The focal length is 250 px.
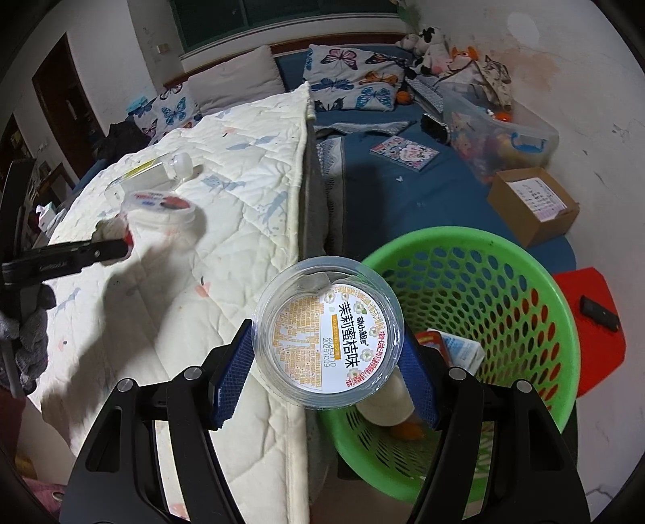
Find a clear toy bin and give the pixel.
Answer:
(496,133)

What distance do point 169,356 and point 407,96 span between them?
5.024 feet

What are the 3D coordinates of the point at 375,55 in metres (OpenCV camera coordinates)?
(0.302, -1.202, 1.066)

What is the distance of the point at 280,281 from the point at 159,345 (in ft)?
0.49

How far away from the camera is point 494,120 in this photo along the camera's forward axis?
492 mm

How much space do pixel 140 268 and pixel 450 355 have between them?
42.7 centimetres

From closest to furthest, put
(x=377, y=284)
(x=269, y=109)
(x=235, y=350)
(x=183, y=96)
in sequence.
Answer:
1. (x=235, y=350)
2. (x=377, y=284)
3. (x=269, y=109)
4. (x=183, y=96)

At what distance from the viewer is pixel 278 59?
3.765ft

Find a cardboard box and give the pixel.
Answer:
(532, 206)

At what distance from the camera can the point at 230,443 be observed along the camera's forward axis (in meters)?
0.12

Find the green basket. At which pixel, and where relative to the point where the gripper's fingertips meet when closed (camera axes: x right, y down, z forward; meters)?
[524,282], offset (0.228, -0.011, 0.086)

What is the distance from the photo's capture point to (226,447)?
12.2 cm

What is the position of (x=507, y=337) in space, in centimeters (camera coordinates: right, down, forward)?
(24.7, 10.5, 25.6)

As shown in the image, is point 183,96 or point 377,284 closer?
point 377,284

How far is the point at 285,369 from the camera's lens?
3.98 inches

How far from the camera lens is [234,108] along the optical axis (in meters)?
0.48

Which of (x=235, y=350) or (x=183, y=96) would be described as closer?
(x=235, y=350)

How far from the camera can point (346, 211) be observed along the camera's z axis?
0.68m

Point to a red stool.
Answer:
[590, 325]

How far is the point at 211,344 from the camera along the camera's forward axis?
0.558ft

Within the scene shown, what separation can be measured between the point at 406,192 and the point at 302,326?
0.67 metres
